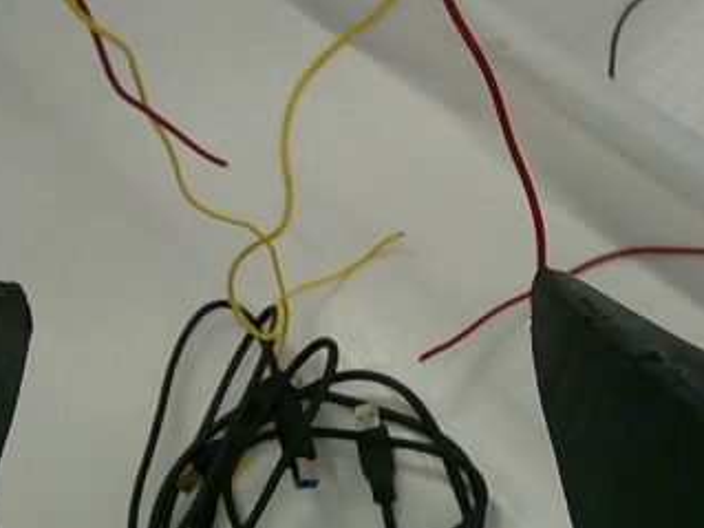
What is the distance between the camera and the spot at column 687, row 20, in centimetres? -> roughly 51.9 cm
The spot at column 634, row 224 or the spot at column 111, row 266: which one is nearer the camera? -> the spot at column 634, row 224
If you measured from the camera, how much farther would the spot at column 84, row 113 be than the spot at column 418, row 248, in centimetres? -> roughly 13.5 cm
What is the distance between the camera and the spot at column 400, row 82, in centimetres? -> roughly 56.6 cm
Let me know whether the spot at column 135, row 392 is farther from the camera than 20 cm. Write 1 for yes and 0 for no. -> 1
